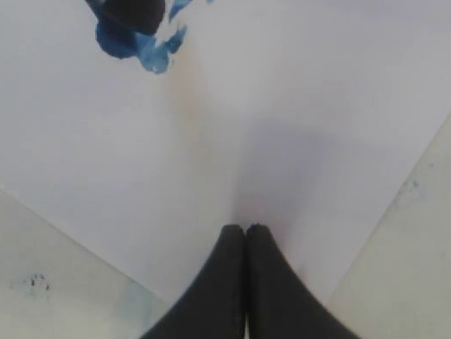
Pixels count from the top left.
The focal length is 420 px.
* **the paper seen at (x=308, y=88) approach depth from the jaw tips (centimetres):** 3.3
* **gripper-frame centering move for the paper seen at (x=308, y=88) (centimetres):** right: 2.1 and up: 4.0
